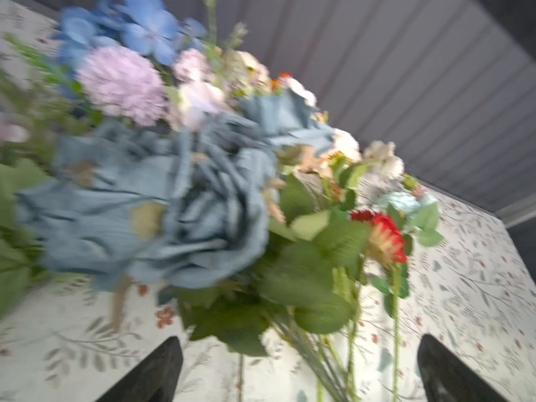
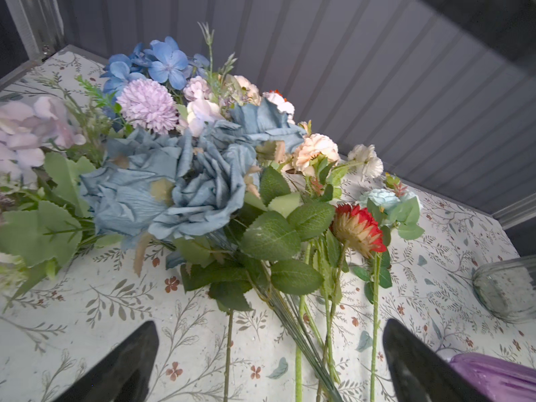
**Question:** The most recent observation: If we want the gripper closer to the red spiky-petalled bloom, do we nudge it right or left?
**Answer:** right

